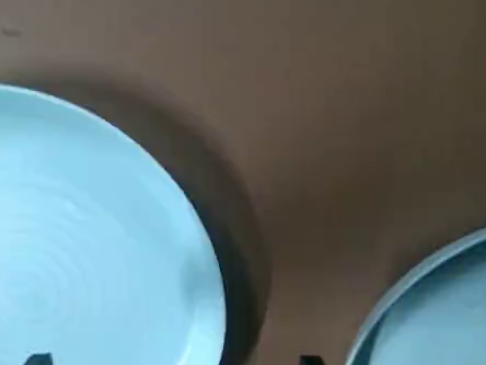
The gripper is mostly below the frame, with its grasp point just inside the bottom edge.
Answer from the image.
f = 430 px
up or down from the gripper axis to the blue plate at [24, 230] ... Up
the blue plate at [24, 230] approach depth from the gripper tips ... 3.9 centimetres
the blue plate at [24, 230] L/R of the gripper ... Left
